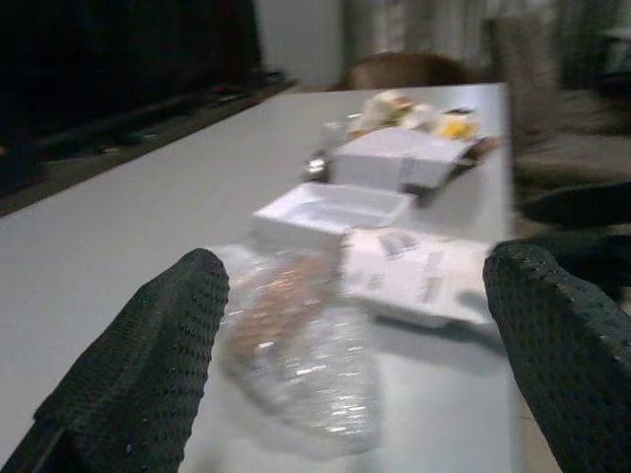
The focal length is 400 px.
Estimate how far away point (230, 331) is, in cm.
27.8
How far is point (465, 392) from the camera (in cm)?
24.9
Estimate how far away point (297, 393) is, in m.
0.251
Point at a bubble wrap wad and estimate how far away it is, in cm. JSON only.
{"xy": [297, 352], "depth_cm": 26.2}
